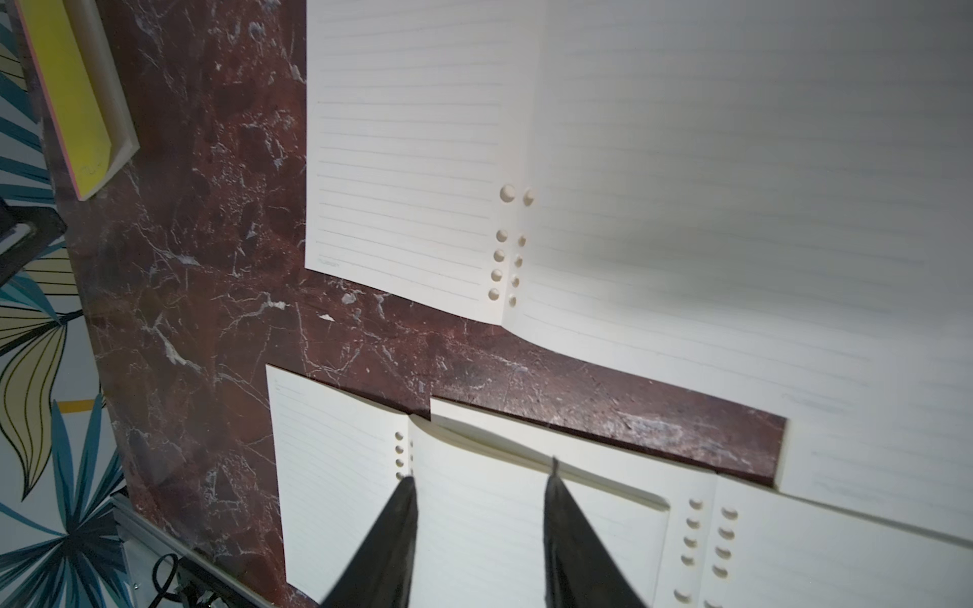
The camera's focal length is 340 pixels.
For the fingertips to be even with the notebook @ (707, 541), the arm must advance 3.1 cm.
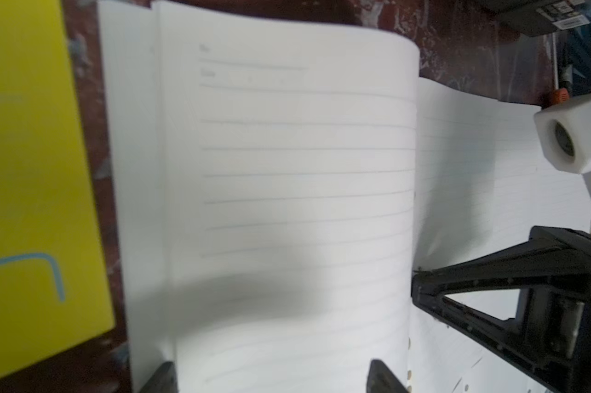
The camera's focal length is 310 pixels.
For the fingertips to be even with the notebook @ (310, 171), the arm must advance 4.9 cm.
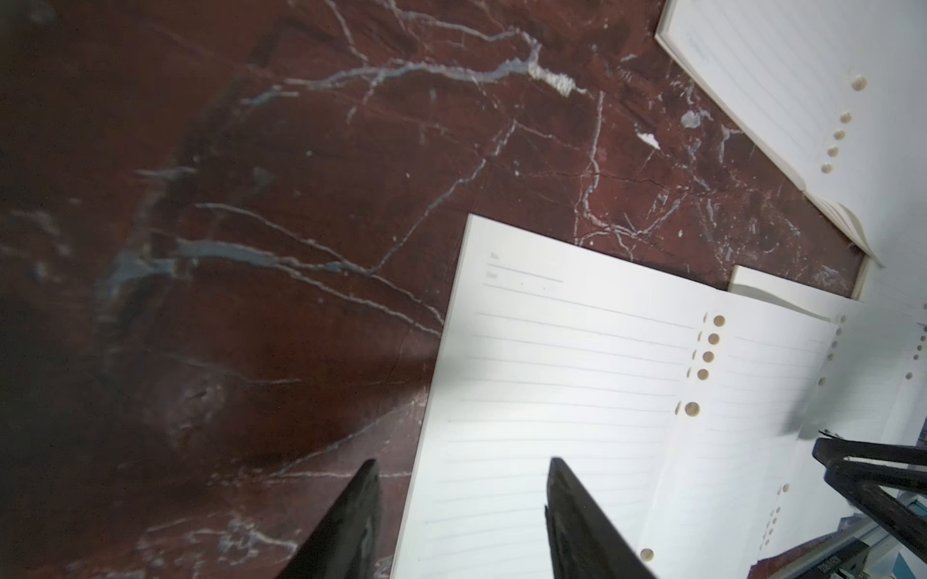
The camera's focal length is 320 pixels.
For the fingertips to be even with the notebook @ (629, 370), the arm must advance 6.3 cm.
